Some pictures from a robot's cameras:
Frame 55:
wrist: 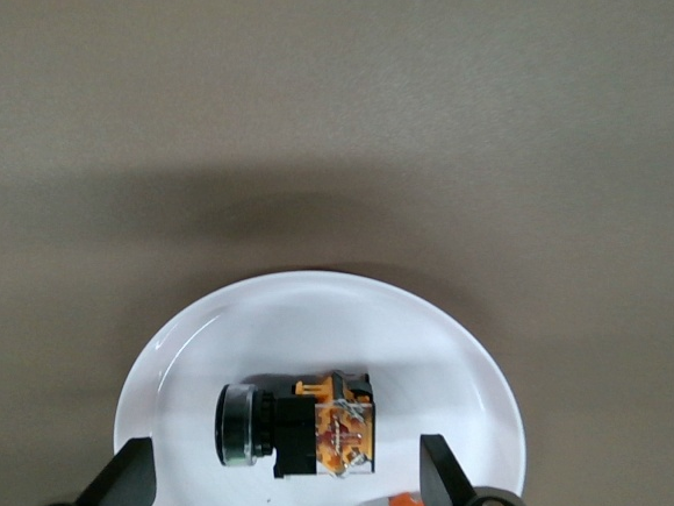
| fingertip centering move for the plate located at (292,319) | right: 0.1 cm, up: 3.8 cm |
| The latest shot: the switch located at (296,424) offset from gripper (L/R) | right: 0.3 cm |
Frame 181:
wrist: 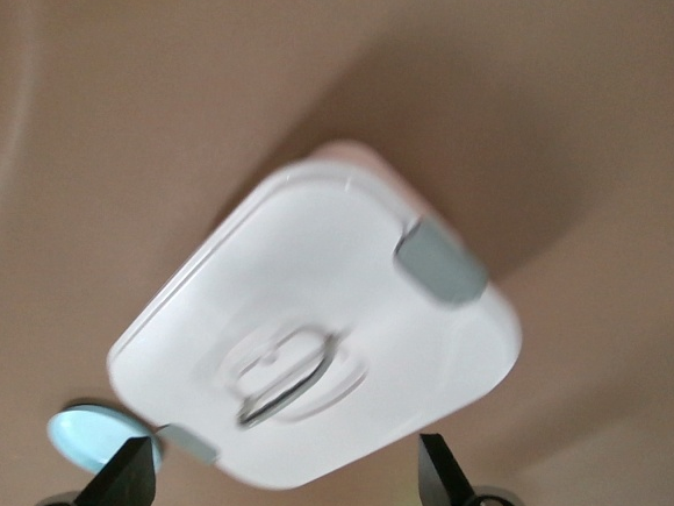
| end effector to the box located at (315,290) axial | 16.0 cm |
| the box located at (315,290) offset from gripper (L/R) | right: 1.2 cm |
